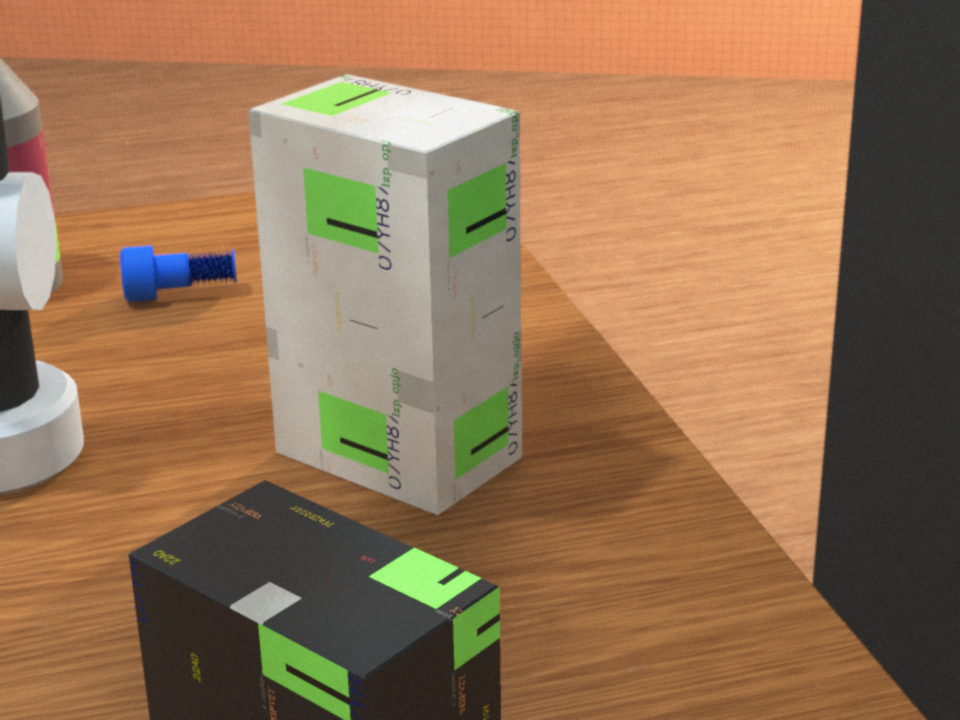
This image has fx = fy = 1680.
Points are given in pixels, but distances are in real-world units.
The estimated distance from point (263, 349) to point (57, 58) is 2923 millimeters.
The vector from the bolt seen at (169, 271) to the box seen at (392, 285) has a length of 278 millimeters.
In this image, the depth of the bolt seen at (169, 271) is roughly 946 millimeters.
The estimated depth of the box seen at (392, 285) from the camera is 705 millimeters.
The distance from the camera to point (263, 349) minus the distance to point (393, 654) comes out to 377 millimeters.
